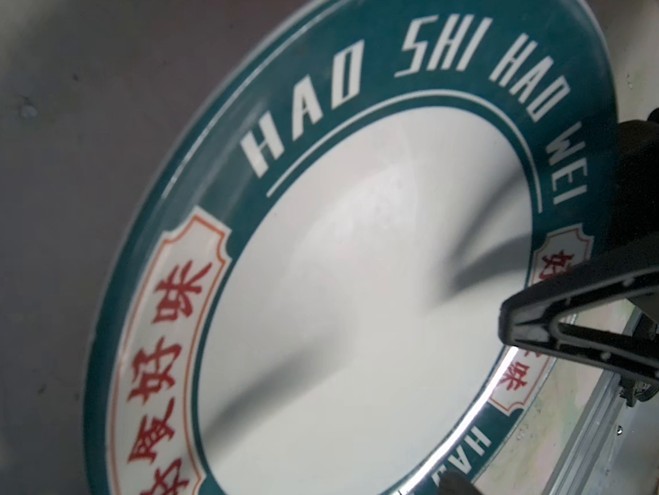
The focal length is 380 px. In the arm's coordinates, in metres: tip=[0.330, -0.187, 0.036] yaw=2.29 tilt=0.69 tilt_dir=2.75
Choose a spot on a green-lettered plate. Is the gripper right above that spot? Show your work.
Green-lettered plate: pixel (344, 339)
Spot straight below the gripper: (259, 449)
Error right in the picture ~ 0.028 m
Error up in the picture ~ 0.023 m
Picture right, in the arm's axes = (cos(yaw), sin(yaw)) = (cos(2.29), sin(2.29)) = (-0.659, 0.752)
Picture up, in the arm's axes = (-sin(yaw), cos(yaw)) = (-0.752, -0.659)
Move = error right * picture right + error up * picture up = 0.028 * (-0.659, 0.752) + 0.023 * (-0.752, -0.659) = (-0.036, 0.006) m
Goal = tip + move = (0.330, -0.187) + (-0.036, 0.006) = (0.294, -0.181) m
Distance to move = sqrt((-0.036)**2 + 0.006**2) = 0.036 m
Lined up (within 0.02 m)? 0.036 >= 0.02, so no
